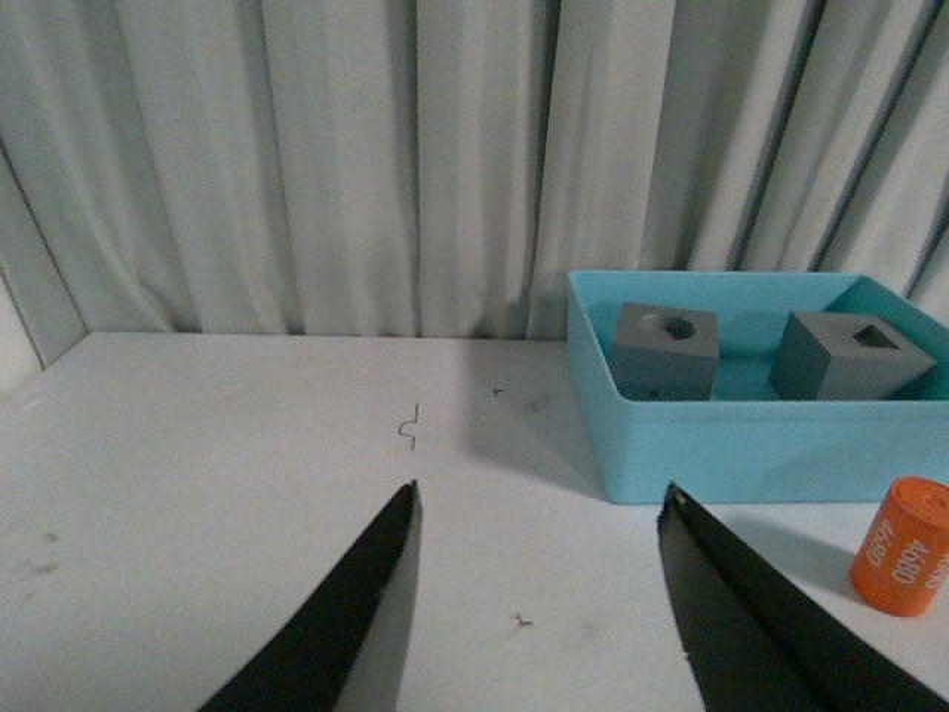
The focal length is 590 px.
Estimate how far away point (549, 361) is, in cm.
64.1
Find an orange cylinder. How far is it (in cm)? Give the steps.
Pixel: (903, 548)
Edge pixels: (880, 609), (942, 484)
Span in pixels = √((942 − 880)² + (609 − 484)²) = 140 px
Actual span ≈ 9.0 cm
Distance = focal length × actual span ÷ span in pixels = 590 × 9.0 ÷ 140 = 37.9 cm
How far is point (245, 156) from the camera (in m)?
0.556
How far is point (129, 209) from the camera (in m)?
0.593
